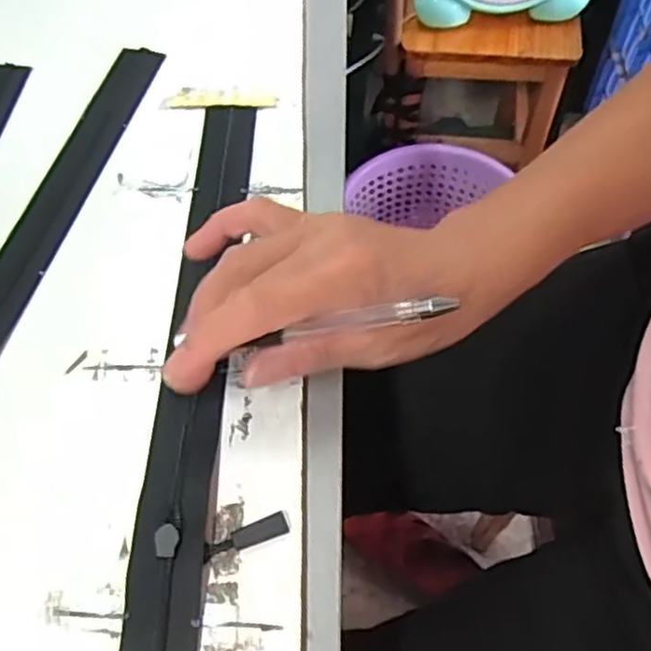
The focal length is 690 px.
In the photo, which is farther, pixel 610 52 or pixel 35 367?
pixel 610 52

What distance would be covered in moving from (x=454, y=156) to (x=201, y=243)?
77.6 cm

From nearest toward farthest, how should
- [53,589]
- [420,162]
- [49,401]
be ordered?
[53,589], [49,401], [420,162]

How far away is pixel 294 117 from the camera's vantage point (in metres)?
0.42

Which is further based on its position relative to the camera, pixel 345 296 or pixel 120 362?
pixel 120 362

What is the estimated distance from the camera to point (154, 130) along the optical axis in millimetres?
410

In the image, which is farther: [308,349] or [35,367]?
[35,367]

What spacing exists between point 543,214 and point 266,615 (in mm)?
218

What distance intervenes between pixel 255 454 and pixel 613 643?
22.8cm

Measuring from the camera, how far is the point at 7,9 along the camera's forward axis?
1.796 feet

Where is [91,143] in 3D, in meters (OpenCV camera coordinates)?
(-0.140, -0.108, 0.409)

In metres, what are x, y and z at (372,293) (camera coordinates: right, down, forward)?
(0.018, -0.013, 0.285)

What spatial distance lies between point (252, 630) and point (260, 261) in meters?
0.16

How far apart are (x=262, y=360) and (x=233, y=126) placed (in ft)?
0.61

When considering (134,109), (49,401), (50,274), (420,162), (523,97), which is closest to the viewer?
(49,401)

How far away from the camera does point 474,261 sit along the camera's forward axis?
0.31 metres

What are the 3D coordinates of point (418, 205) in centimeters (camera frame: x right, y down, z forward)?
(13.9, -18.0, 107.8)

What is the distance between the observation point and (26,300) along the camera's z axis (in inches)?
13.75

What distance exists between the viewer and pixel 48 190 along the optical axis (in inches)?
15.11

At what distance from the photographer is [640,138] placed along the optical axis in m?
0.36

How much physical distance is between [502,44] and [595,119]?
0.60 meters

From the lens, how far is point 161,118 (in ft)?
1.37

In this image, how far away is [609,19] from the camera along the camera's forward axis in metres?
1.16
